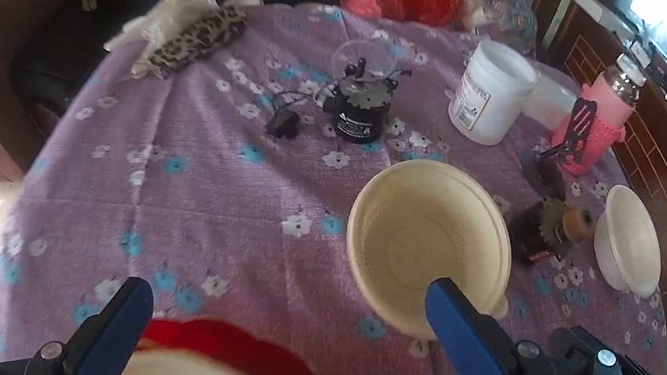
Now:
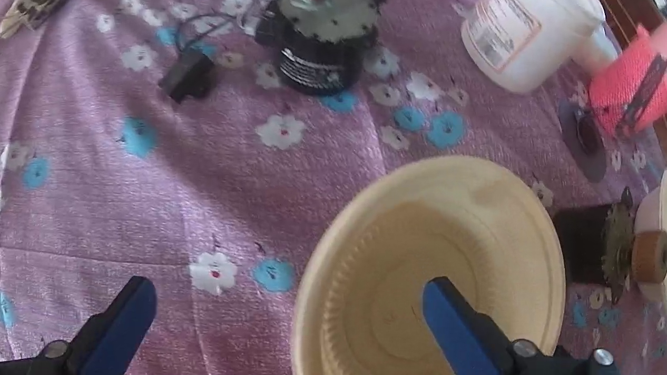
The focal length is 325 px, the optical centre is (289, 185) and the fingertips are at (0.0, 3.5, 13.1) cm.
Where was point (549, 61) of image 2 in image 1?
[501, 119]
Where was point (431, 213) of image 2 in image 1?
[419, 197]
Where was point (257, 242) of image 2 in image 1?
[324, 208]
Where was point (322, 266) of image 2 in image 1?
[356, 217]
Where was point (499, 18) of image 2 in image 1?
[467, 95]
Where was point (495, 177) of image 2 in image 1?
[458, 176]
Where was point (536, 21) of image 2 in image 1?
[487, 94]
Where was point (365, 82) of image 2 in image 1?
[385, 137]
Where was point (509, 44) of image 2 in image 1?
[474, 111]
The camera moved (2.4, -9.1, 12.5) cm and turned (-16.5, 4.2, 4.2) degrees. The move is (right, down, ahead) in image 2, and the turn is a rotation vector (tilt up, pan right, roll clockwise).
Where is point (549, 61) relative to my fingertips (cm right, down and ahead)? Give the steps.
Same point in image 1: (501, 119)
Lens distortion: too large to triangulate
Depth ≈ 16.8 cm
Right of the camera ≈ 19.2 cm
Down from the camera ≈ -9.2 cm
From the fingertips = (right, down, depth) - fingertips = (19.2, -9.2, 16.8) - (0.0, 3.5, 13.1) = (19.2, -12.7, 3.7) cm
If I closed now, would that point be between the fingertips? no
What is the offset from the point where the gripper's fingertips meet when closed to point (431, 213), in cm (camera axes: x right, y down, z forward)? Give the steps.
Same point in image 1: (419, 197)
Lens distortion: small
Corrected for the turn = (419, 197) rotated by (16.5, -4.2, -4.2) degrees = (393, 94)
Disparity in y = 94 - 213 = -119 px
Pixels from centre = 94 - 185 = -91 px
Depth = (focal length · move down - pixels from centre · move ahead) / disparity = (325 · (-9.1) - (-91) · 12.5) / (-119) = (-2957.5 - (-1137.5)) / (-119) = -1820 / (-119) = 15.3 cm
Right of the camera ≈ 7.2 cm
Down from the camera ≈ 1.4 cm
From the fingertips = (right, down, depth) - fingertips = (7.2, 1.4, 15.3) - (0.0, 3.5, 13.1) = (7.2, -2.1, 2.2) cm
If I closed now, would that point be between the fingertips? no
